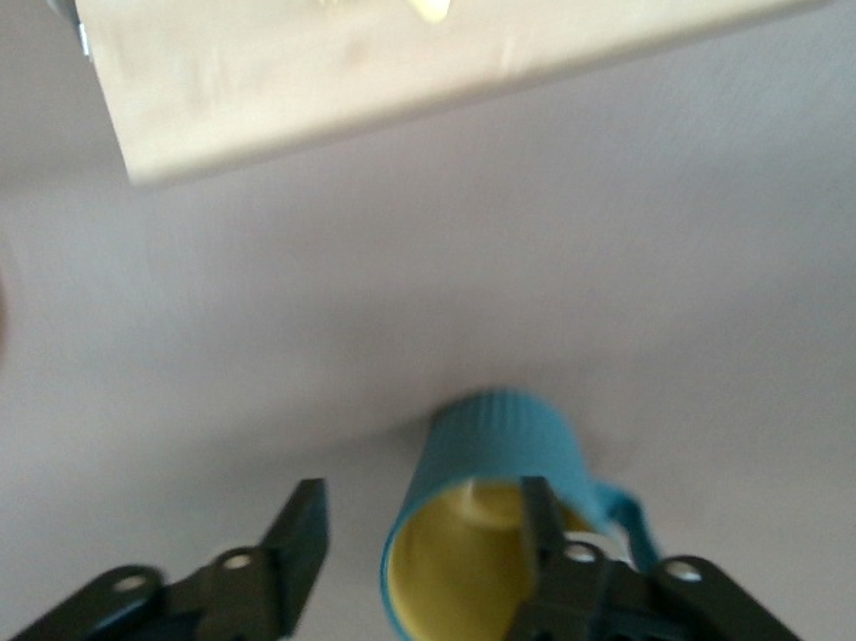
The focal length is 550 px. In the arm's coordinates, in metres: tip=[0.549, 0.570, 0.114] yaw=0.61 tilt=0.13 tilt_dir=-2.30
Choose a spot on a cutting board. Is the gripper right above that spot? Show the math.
Cutting board: pixel (225, 67)
Going straight down, the gripper lands at: (463, 389)
Offset right in the image ≈ -0.100 m
Offset up in the image ≈ 0.150 m
Image right, in the arm's axes = (cos(yaw), sin(yaw)) = (cos(0.61), sin(0.61)) = (0.820, 0.573)
Image up, in the arm's axes = (-sin(yaw), cos(yaw)) = (-0.573, 0.820)
Move = offset right * image right + offset up * image up = -0.100 * (0.820, 0.573) + 0.150 * (-0.573, 0.820) = (-0.168, 0.066) m
Goal = tip + move = (0.549, 0.570) + (-0.168, 0.066) = (0.381, 0.636) m
Distance to move = sqrt((-0.168)^2 + 0.066^2) = 0.180 m
Lined up (within 0.02 m)? 0.180 >= 0.02, so no
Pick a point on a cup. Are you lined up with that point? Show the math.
Cup: pixel (453, 570)
Going straight down, the gripper lands at: (463, 389)
Offset right in the image ≈ 0.000 m
Offset up in the image ≈ -0.067 m
Image right, in the arm's axes = (cos(yaw), sin(yaw)) = (cos(0.61), sin(0.61)) = (0.820, 0.573)
Image up, in the arm's axes = (-sin(yaw), cos(yaw)) = (-0.573, 0.820)
Move = offset right * image right + offset up * image up = 0.000 * (0.820, 0.573) + (-0.067) * (-0.573, 0.820) = (0.038, -0.055) m
Goal = tip + move = (0.549, 0.570) + (0.038, -0.055) = (0.587, 0.515) m
Distance to move = sqrt(0.038^2 + (-0.055)^2) = 0.067 m
Lined up (within 0.02 m)? 0.067 >= 0.02, so no
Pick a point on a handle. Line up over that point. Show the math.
Handle: pixel (621, 509)
Going straight down, the gripper lands at: (463, 389)
Offset right in the image ≈ 0.076 m
Offset up in the image ≈ -0.054 m
Image right, in the arm's axes = (cos(yaw), sin(yaw)) = (cos(0.61), sin(0.61)) = (0.820, 0.573)
Image up, in the arm's axes = (-sin(yaw), cos(yaw)) = (-0.573, 0.820)
Move = offset right * image right + offset up * image up = 0.076 * (0.820, 0.573) + (-0.054) * (-0.573, 0.820) = (0.093, -0.001) m
Goal = tip + move = (0.549, 0.570) + (0.093, -0.001) = (0.642, 0.569) m
Distance to move = sqrt(0.093^2 + (-0.001)^2) = 0.093 m
Lined up before moving (within 0.02 m)? 0.093 >= 0.02, so no
